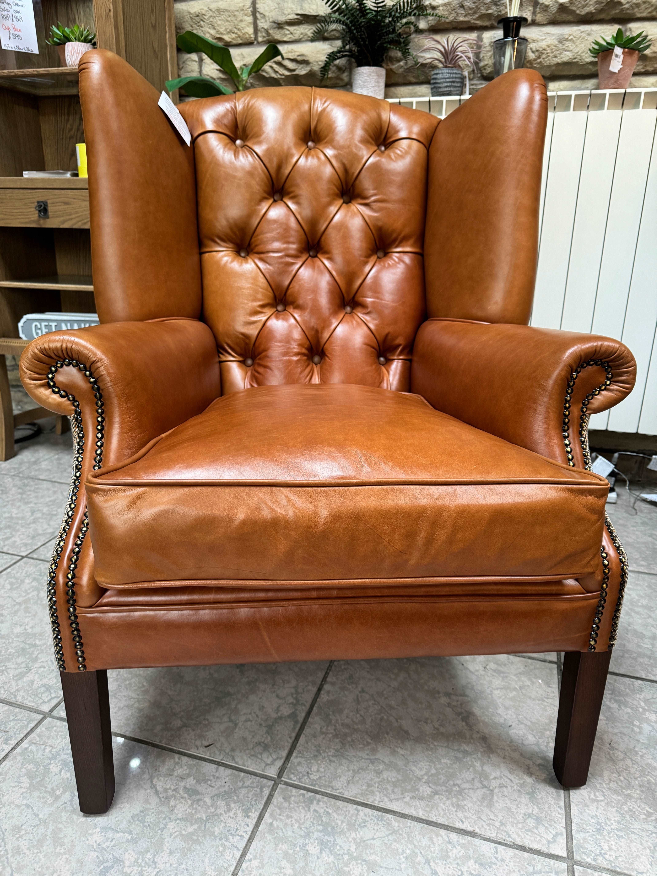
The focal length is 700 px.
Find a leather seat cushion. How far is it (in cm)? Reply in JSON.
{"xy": [338, 499], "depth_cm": 73.8}
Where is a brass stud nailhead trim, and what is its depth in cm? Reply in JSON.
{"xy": [70, 509], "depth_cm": 81.8}
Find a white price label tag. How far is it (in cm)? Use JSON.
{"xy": [174, 116], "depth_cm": 116.5}
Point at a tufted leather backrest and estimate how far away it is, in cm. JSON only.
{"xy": [312, 235], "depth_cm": 131.9}
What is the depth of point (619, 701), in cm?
104.2
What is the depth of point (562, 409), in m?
0.849
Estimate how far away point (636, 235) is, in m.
1.658
